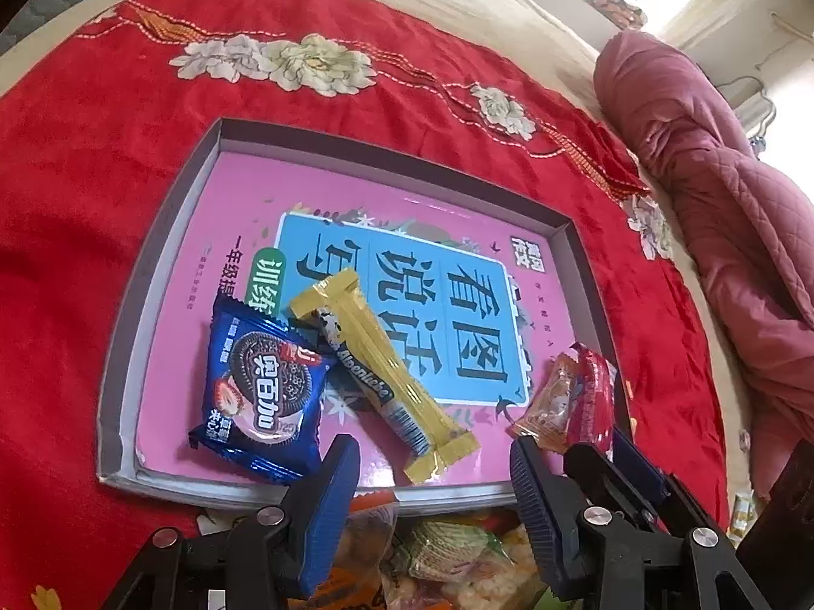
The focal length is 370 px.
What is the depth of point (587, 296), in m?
0.286
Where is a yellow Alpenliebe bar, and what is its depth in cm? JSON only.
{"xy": [386, 369], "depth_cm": 17.3}
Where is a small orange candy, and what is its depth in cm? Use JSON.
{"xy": [552, 405], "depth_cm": 21.4}
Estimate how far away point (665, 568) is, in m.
0.060
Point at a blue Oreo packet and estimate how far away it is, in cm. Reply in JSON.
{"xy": [258, 399], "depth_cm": 14.1}
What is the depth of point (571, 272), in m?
0.302
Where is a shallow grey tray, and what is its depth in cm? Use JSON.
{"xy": [143, 321], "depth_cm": 13.9}
